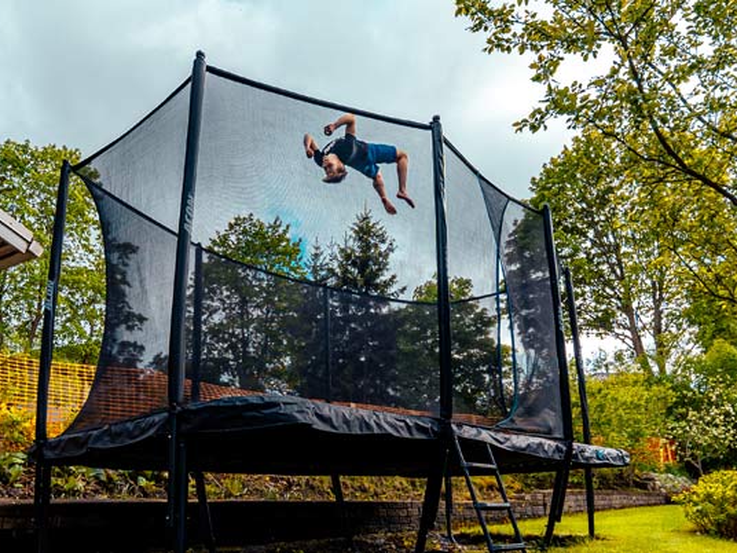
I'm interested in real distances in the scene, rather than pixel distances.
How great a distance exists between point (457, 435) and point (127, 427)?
1.53 meters

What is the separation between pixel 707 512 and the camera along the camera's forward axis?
5.78 meters

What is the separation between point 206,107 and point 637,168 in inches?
163

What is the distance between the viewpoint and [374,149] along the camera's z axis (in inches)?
147

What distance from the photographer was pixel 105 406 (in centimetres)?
326

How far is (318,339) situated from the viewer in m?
4.24

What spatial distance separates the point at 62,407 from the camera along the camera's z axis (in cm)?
505

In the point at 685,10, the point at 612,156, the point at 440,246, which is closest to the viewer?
the point at 440,246

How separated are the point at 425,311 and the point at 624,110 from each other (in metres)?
2.45

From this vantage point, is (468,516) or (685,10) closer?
(685,10)

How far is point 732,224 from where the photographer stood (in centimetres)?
605

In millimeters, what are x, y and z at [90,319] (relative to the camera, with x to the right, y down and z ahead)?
(-3767, 586, 8812)

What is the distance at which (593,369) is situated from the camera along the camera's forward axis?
16.3 meters

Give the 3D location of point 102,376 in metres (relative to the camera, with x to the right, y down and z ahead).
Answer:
(-1.39, 0.52, 3.41)

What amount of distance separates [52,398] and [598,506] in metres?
6.61

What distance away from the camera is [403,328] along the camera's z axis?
447cm

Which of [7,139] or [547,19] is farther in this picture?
[7,139]

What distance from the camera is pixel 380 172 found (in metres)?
3.82

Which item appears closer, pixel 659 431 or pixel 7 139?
pixel 659 431

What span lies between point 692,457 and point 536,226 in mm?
8881

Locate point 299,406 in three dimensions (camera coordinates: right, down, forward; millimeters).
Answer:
(-271, 502, 2588)

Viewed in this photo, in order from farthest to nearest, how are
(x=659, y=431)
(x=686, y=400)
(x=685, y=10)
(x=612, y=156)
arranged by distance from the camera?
(x=686, y=400), (x=659, y=431), (x=612, y=156), (x=685, y=10)

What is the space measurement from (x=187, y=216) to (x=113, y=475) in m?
2.96
